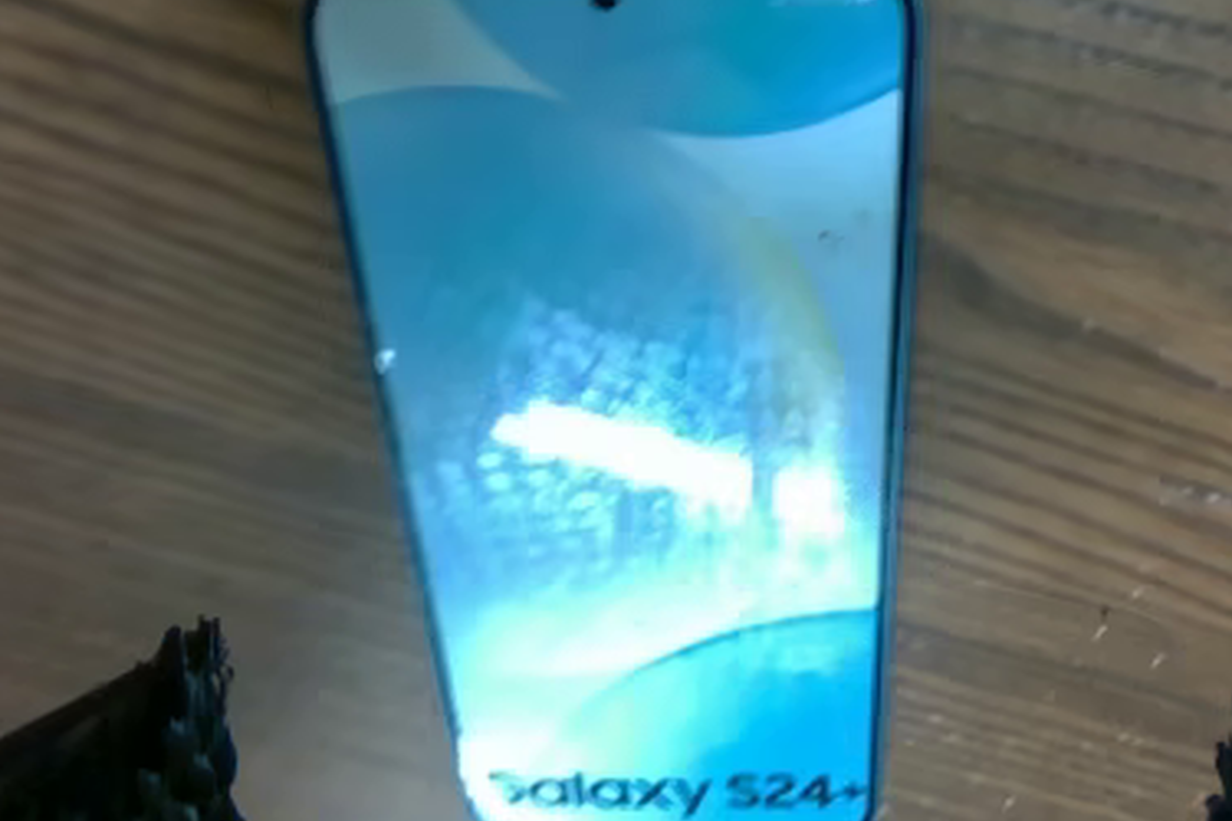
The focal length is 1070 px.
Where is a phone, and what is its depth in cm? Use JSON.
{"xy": [619, 119], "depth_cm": 13.3}
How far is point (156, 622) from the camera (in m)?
0.184
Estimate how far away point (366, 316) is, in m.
0.147
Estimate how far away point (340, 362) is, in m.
0.160
